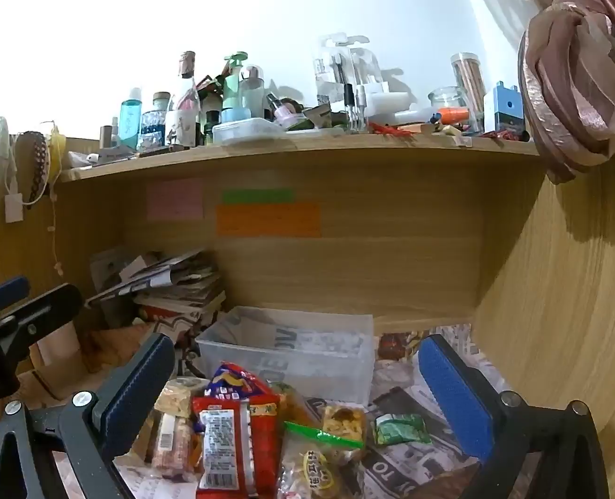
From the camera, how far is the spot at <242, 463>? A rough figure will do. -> The camera is separated from the spot at <242, 463> by 8 in.
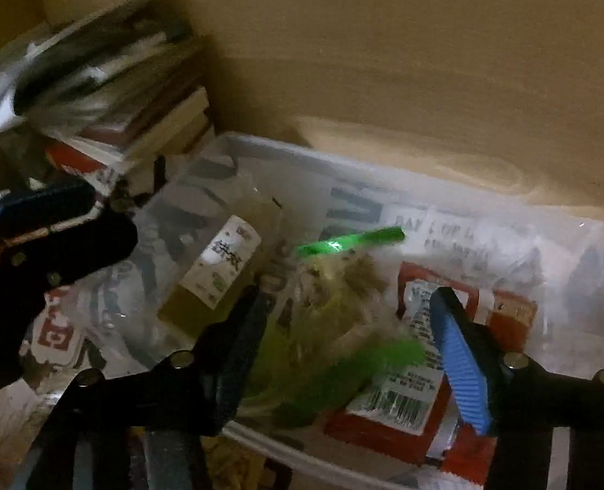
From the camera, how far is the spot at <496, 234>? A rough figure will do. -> The camera is separated from the spot at <496, 234> by 9 in.
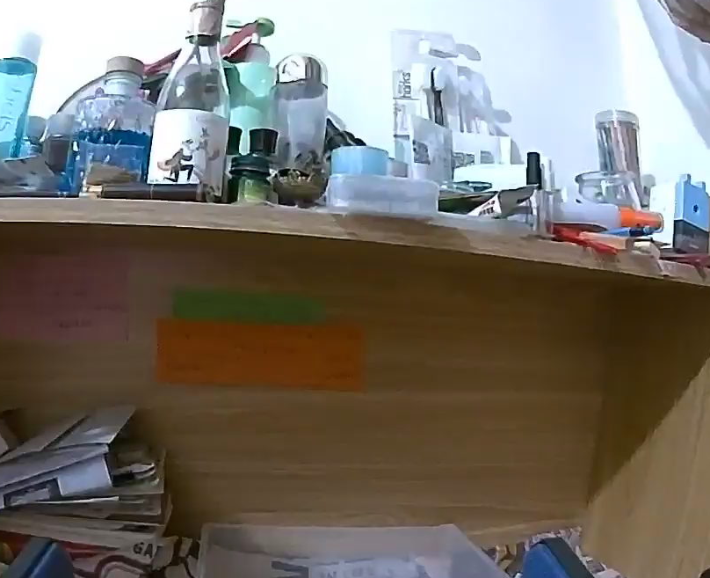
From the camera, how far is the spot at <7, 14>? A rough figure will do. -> The camera is separated from the spot at <7, 14> by 18 in.
